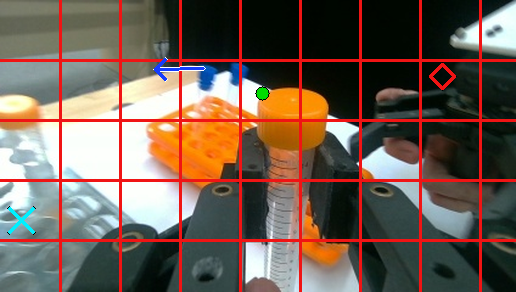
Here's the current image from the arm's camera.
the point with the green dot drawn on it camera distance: 54 cm
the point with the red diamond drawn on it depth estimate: 85 cm
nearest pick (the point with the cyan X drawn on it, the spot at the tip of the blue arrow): the point with the cyan X drawn on it
